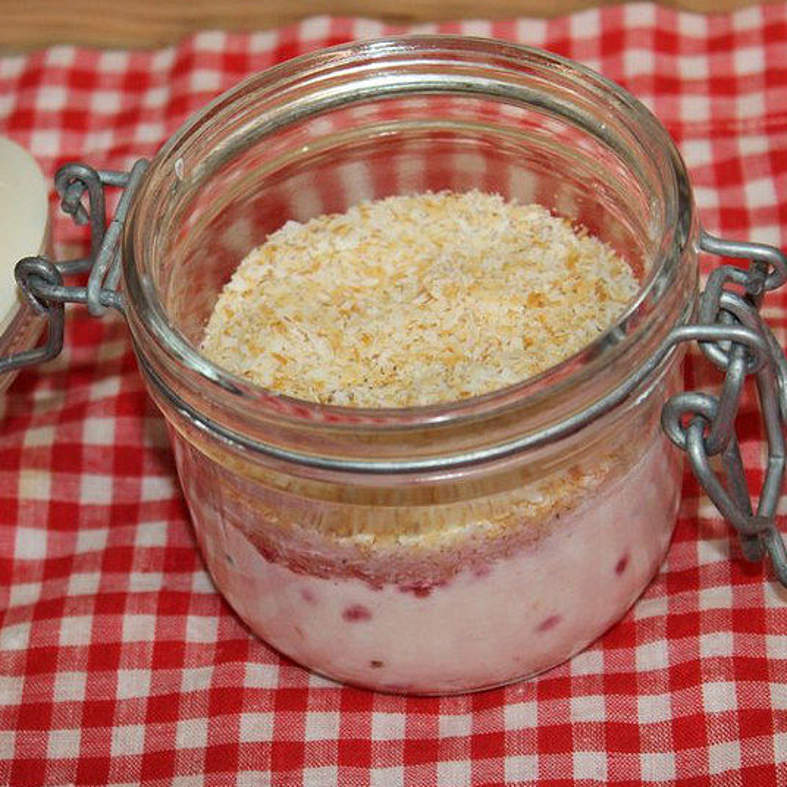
**What's the end-to-end length of the shredded coconut at (416, 300)? Report lengths in centimeters. Digits only.**
6.3

**Give an estimate of the distance between the shredded coconut at (416, 300) and the open glass jar at (250, 460). Report lengths in centimeters. Digits only.**
4.0

**How wide must the gripper open to fit around the layered dessert in jar at (433, 532)? Report lengths in centimeters. Digits only.**
7.2

**Estimate depth: the open glass jar at (250, 460). Report lengths in centimeters. Digits only.**
37.4

